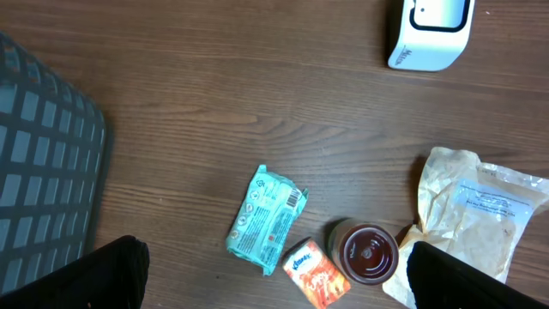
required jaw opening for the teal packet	6.7 centimetres.
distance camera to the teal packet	36.5 centimetres.
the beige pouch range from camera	32.8 centimetres.
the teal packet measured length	11.4 centimetres.
